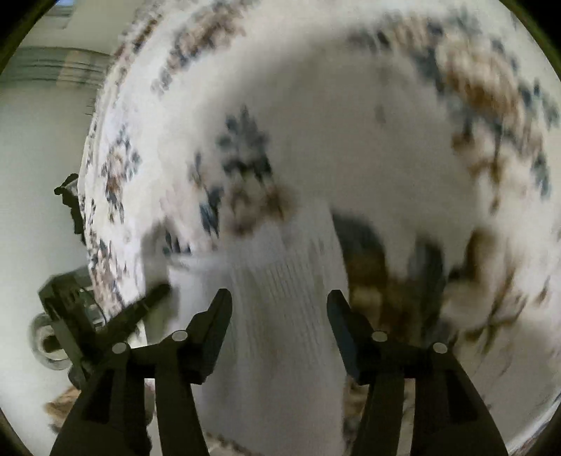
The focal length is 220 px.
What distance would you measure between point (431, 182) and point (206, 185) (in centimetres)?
22.7

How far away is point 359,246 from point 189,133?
24.5cm

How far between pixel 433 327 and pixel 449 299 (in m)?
0.028

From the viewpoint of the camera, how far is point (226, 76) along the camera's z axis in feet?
0.692

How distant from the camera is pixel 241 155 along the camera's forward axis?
0.691 feet

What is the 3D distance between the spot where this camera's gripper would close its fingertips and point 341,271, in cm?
7.0

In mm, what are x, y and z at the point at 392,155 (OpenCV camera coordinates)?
(89, -66, 148)

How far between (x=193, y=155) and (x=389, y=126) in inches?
8.69

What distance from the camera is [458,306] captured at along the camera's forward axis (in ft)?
0.433

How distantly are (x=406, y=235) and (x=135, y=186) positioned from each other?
1.327ft

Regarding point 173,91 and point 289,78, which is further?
point 173,91

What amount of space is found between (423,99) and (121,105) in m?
0.604

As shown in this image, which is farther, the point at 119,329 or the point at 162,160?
the point at 162,160

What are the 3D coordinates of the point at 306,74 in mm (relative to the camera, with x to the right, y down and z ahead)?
(26, -163, 170)

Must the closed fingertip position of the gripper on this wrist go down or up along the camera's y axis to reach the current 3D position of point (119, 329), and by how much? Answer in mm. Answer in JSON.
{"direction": "down", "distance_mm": 42}

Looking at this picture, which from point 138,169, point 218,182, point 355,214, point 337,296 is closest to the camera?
point 337,296

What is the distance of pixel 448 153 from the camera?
4.92 inches

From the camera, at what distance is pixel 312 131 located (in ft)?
0.575

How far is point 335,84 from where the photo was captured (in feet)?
0.525

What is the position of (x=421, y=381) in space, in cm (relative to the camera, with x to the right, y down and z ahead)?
(5.0, 5.1, 5.3)

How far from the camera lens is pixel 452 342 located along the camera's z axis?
134 millimetres

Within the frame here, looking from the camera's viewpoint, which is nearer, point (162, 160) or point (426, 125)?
point (426, 125)

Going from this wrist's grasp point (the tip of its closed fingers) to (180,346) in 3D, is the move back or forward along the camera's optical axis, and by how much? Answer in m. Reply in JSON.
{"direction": "back", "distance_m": 0.059}

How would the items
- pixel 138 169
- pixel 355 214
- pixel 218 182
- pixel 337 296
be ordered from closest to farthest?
pixel 337 296 → pixel 355 214 → pixel 218 182 → pixel 138 169

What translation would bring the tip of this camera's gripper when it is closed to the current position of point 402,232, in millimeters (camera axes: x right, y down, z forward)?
(94, -42, 23)

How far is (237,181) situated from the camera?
215 mm

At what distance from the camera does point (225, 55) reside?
0.686ft
